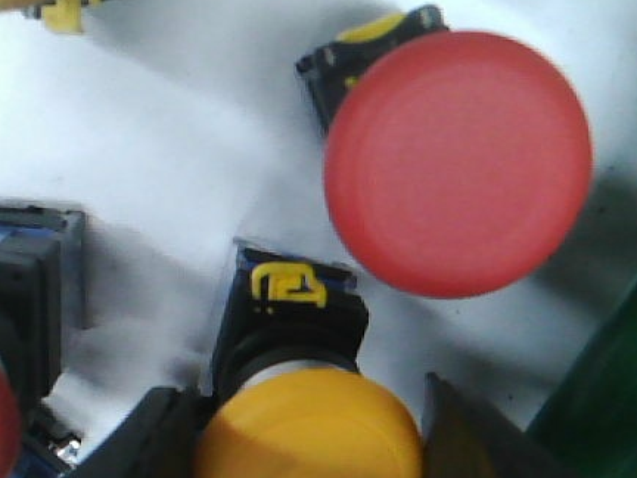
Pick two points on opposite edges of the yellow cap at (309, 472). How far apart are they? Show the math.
Actual size: about 3.7 cm
Endpoints: (195, 472), (420, 472)
Size in the image = 420 - 195 = 225 px
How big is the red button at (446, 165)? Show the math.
Actual size: about 3.8 cm
Endpoints: (326, 165), (592, 165)
Size in the image = 592 - 326 = 266 px
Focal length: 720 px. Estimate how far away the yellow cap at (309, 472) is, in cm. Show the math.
Distance from the camera = focal length * actual size / size in the image = 720 * 3.7 / 225 = 11.8 cm
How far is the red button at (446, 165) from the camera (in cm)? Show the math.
Distance from the camera = focal length * actual size / size in the image = 720 * 3.8 / 266 = 10.3 cm
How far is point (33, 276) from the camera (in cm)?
14.1
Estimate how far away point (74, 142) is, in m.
0.17
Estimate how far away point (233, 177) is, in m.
0.18
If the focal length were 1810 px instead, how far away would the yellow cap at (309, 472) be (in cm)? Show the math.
Distance from the camera = focal length * actual size / size in the image = 1810 * 3.7 / 225 = 29.8 cm
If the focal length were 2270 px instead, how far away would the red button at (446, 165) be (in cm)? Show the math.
Distance from the camera = focal length * actual size / size in the image = 2270 * 3.8 / 266 = 32.4 cm
